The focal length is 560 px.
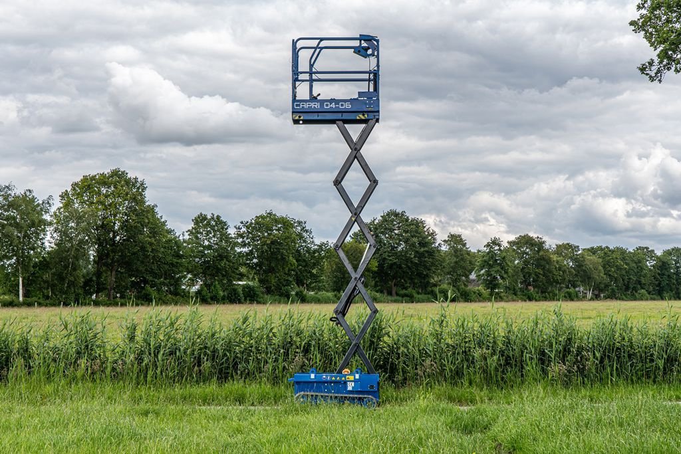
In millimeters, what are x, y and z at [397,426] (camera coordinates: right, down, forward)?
(613, 2151, 6059)

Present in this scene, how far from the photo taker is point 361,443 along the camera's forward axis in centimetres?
547

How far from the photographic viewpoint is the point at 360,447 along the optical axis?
213 inches

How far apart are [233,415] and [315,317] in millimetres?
2968

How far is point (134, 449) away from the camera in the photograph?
18.2ft

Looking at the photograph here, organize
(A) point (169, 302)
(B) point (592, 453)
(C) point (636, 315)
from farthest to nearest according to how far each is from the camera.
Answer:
(A) point (169, 302), (C) point (636, 315), (B) point (592, 453)

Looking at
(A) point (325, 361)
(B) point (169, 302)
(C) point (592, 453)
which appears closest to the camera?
(C) point (592, 453)

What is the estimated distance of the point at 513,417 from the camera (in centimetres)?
633

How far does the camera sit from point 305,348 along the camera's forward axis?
9297 millimetres

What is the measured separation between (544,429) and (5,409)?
21.9 feet

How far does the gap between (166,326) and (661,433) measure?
716 centimetres

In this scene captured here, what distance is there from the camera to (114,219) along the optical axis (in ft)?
157

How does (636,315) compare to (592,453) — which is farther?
(636,315)

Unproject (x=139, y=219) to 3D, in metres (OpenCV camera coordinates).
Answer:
(-17.33, -0.69, 48.41)

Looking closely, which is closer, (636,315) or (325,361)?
(325,361)

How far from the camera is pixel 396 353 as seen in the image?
925cm

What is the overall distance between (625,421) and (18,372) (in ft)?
28.8

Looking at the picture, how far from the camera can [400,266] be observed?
64750mm

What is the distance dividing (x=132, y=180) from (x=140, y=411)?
4771 centimetres

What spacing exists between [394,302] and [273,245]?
1404 centimetres

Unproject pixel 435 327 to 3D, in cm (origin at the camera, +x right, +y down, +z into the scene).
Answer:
(159, 167, 934)

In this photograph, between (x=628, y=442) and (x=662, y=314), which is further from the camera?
(x=662, y=314)

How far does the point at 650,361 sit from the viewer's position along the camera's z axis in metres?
9.42
